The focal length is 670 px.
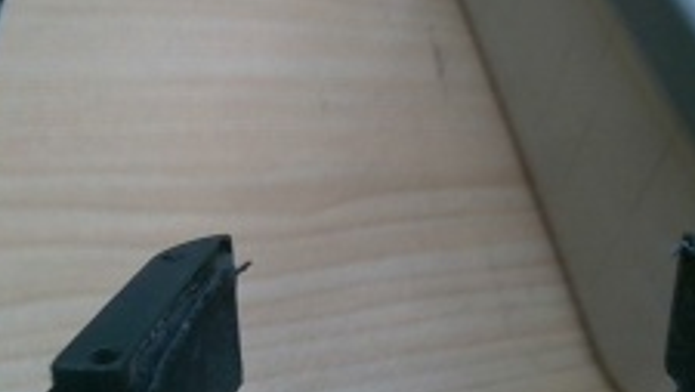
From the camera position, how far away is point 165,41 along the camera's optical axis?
0.235m

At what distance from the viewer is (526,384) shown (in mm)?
161

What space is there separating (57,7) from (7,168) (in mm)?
76

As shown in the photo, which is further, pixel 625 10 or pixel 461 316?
pixel 461 316

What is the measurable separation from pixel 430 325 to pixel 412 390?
1.9 cm

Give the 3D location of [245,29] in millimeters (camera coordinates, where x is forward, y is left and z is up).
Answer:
(244, 36, 59)

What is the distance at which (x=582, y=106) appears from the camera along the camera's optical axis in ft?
0.535

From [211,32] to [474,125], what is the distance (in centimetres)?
9.7

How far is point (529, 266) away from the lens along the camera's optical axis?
18.5cm

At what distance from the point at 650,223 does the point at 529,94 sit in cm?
8.2

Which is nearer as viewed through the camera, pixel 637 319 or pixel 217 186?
pixel 637 319

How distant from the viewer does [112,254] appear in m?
0.177

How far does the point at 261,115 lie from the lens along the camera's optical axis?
216 millimetres

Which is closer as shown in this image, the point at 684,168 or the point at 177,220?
the point at 684,168

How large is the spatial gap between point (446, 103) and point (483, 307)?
0.080 metres

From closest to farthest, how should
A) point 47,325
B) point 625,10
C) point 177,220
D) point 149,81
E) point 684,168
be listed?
point 684,168 < point 625,10 < point 47,325 < point 177,220 < point 149,81

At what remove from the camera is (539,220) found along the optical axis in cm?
19.6

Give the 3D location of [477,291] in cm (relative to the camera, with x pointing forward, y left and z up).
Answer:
(17.8, -3.5, -2.6)

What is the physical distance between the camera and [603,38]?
150mm

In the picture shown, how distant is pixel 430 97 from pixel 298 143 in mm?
51

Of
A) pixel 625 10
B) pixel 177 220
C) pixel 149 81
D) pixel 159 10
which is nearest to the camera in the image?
pixel 625 10

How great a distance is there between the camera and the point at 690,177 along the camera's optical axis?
9.9cm

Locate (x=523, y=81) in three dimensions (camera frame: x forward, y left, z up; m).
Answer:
(0.202, -0.054, 0.034)
